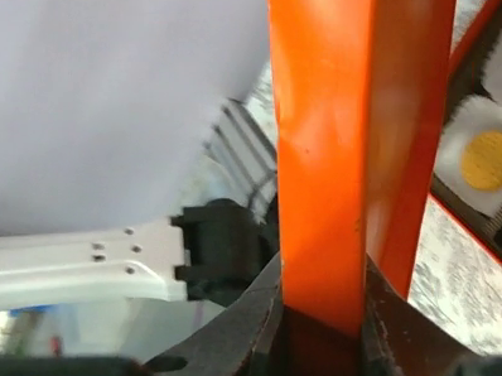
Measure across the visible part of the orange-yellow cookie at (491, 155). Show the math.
Physical size ≈ 4.6 cm
Edges: (483, 189), (497, 132)
Size in the image = √((497 − 483)² + (189 − 132)²) = 59 px
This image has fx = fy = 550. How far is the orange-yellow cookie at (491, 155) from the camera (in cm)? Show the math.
Distance = focal length × physical size / size in the image = 550 × 4.6 / 59 = 42.9 cm
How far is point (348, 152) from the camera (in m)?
0.085
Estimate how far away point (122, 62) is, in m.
0.663
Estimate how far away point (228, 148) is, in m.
0.737
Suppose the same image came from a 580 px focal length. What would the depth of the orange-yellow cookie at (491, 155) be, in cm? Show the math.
Distance = focal length × physical size / size in the image = 580 × 4.6 / 59 = 45.2 cm
